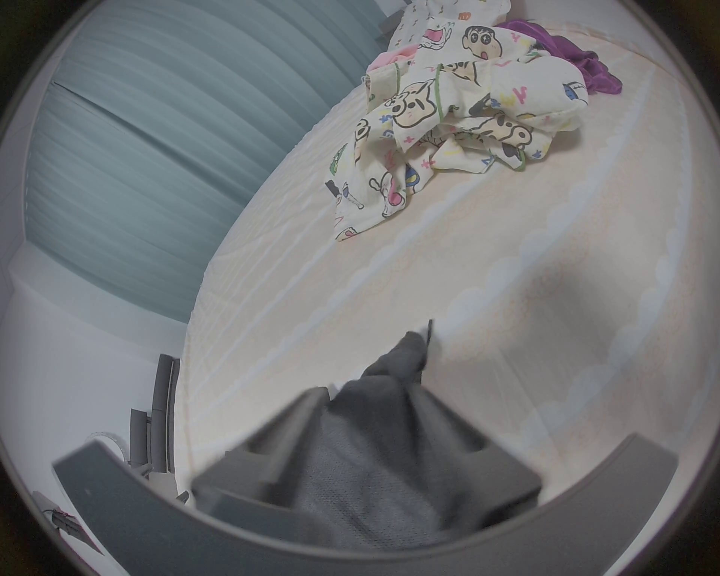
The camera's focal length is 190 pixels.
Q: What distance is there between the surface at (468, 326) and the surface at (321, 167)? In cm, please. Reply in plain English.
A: I get 41.1 centimetres.
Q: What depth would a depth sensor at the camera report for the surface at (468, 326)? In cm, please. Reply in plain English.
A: Roughly 10.3 centimetres from the viewpoint.
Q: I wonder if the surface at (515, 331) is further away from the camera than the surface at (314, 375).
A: no
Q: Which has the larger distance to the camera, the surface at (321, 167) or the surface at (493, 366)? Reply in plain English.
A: The surface at (321, 167) sits farther back.
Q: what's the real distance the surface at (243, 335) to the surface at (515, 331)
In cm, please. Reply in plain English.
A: I get 35.1 centimetres.
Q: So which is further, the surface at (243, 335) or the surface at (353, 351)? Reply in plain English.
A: That would be the surface at (243, 335).
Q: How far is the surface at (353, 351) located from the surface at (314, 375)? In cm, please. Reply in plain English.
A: That's roughly 4.8 centimetres.
